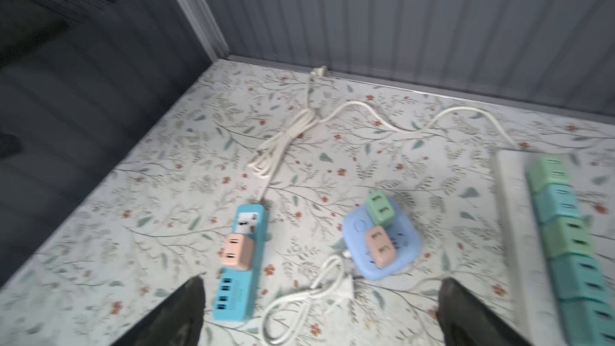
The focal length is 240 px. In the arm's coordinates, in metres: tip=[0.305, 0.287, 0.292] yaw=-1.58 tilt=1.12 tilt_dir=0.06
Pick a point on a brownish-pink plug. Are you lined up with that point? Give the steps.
Brownish-pink plug: at (380, 245)
Where the gripper would land if it went straight down: (351, 330)
Offset right in the image ≈ 0.046 m
Offset up in the image ≈ 0.078 m
Image right, in the arm's axes = (cos(yaw), sin(yaw)) = (cos(-1.58), sin(-1.58)) = (-0.009, -1.000)
Image up, in the arm's axes = (-sin(yaw), cos(yaw)) = (1.000, -0.009)
Move = offset right * image right + offset up * image up = 0.046 * (-0.009, -1.000) + 0.078 * (1.000, -0.009) = (0.078, -0.047) m
New position = tip + move = (0.305, 0.287) + (0.078, -0.047) = (0.383, 0.240) m
Distance to move = sqrt(0.078^2 + (-0.047)^2) = 0.091 m
Lined up (within 0.02 m)? 0.091 >= 0.02, so no
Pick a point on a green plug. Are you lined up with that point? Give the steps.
Green plug: at (380, 208)
Where the gripper would land if it went straight down: (351, 330)
Offset right in the image ≈ 0.053 m
Offset up in the image ≈ 0.123 m
Image right, in the arm's axes = (cos(yaw), sin(yaw)) = (cos(-1.58), sin(-1.58)) = (-0.009, -1.000)
Image up, in the arm's axes = (-sin(yaw), cos(yaw)) = (1.000, -0.009)
Move = offset right * image right + offset up * image up = 0.053 * (-0.009, -1.000) + 0.123 * (1.000, -0.009) = (0.123, -0.054) m
New position = tip + move = (0.305, 0.287) + (0.123, -0.054) = (0.428, 0.233) m
Distance to move = sqrt(0.123^2 + (-0.054)^2) = 0.134 m
Lined up (within 0.02 m)? 0.134 >= 0.02, so no
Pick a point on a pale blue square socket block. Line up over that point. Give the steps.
Pale blue square socket block: at (555, 202)
Where the gripper would land if it went straight down: (351, 330)
Offset right in the image ≈ 0.267 m
Offset up in the image ≈ 0.113 m
Image right, in the arm's axes = (cos(yaw), sin(yaw)) = (cos(-1.58), sin(-1.58)) = (-0.009, -1.000)
Image up, in the arm's axes = (-sin(yaw), cos(yaw)) = (1.000, -0.009)
Move = offset right * image right + offset up * image up = 0.267 * (-0.009, -1.000) + 0.113 * (1.000, -0.009) = (0.111, -0.268) m
New position = tip + move = (0.305, 0.287) + (0.111, -0.268) = (0.416, 0.019) m
Distance to move = sqrt(0.111^2 + (-0.268)^2) = 0.290 m
Lined up to begin with (within 0.02 m)? 0.290 >= 0.02, so no
